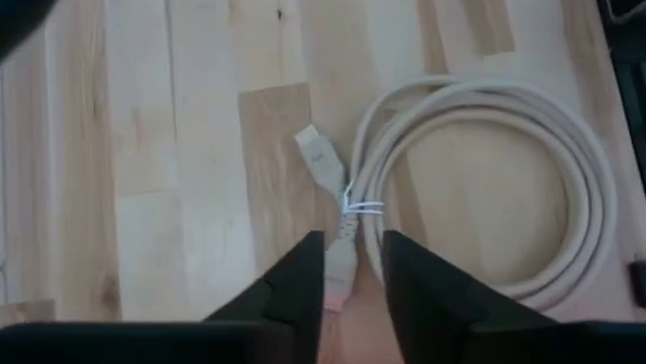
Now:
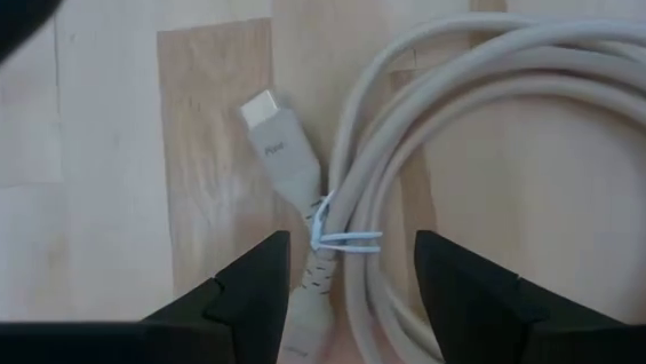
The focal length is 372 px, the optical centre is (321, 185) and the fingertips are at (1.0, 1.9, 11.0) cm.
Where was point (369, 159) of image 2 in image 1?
[374, 160]
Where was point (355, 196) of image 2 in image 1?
[366, 181]
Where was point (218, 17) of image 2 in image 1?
[274, 83]
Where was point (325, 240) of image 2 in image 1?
[350, 208]
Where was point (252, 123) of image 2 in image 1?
[301, 144]
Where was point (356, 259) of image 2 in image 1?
[369, 218]
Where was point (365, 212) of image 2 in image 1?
[373, 190]
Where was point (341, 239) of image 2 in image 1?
[360, 206]
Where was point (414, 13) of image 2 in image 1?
[393, 75]
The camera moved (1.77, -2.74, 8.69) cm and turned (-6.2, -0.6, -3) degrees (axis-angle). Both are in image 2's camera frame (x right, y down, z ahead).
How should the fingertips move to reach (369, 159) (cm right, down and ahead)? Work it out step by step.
Same point in image 1: (374, 160)
Lens distortion: small
With the camera's turn undone = (374, 160) rotated by (6.2, 0.6, 3) degrees = (381, 122)
Parallax in y = 122 - 159 = -37 px
Pixels from centre = 122 - 185 = -63 px
Depth = (focal length * move down - pixels from centre * move ahead) / parallax = (372 * (-2.74) - (-63) * 8.69) / (-37) = (-1019.28 - (-547.47)) / (-37) = -471.81 / (-37) = 12.8 cm
Right of the camera = (x - centre x) * depth / focal length = (369 - 321) * 12.8 / 372 = 1.7 cm
Down from the camera = (y - centre y) * depth / focal length = (159 - 185) * 12.8 / 372 = -0.9 cm
From the fingertips = (right, down, depth) - fingertips = (1.7, -0.9, 12.8) - (1.0, 1.9, 11.0) = (0.7, -2.8, 1.8) cm
Between the fingers? no
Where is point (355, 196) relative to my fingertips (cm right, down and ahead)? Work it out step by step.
Same point in image 1: (366, 181)
Lens distortion: small
With the camera's turn undone = (366, 181) rotated by (6.2, 0.6, 3) degrees = (371, 143)
Parallax in y = 143 - 196 = -53 px
Pixels from centre = 143 - 185 = -42 px
Depth = (focal length * move down - pixels from centre * move ahead) / parallax = (372 * (-2.74) - (-42) * 8.69) / (-53) = (-1019.28 - (-364.98)) / (-53) = -654.3 / (-53) = 12.3 cm
Right of the camera = (x - centre x) * depth / focal length = (355 - 321) * 12.3 / 372 = 1.1 cm
Down from the camera = (y - centre y) * depth / focal length = (196 - 185) * 12.3 / 372 = 0.4 cm
From the fingertips = (right, down, depth) - fingertips = (1.1, 0.4, 12.3) - (1.0, 1.9, 11.0) = (0.1, -1.5, 1.3) cm
Between the fingers? no
